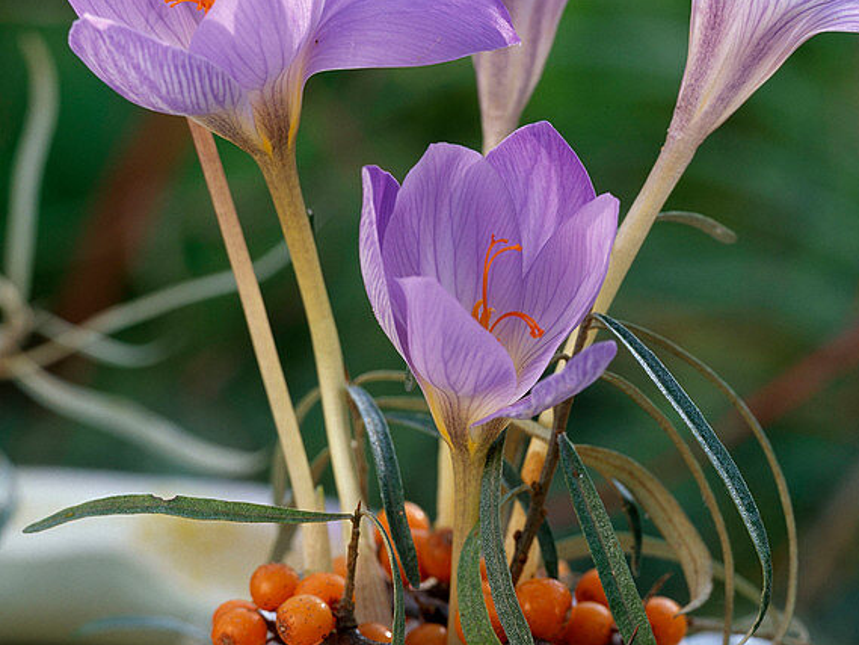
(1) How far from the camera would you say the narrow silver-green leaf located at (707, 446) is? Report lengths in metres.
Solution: 0.325 m
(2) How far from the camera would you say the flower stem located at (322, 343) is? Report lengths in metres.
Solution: 0.347 m
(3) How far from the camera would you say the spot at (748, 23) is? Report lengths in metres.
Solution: 0.328 m
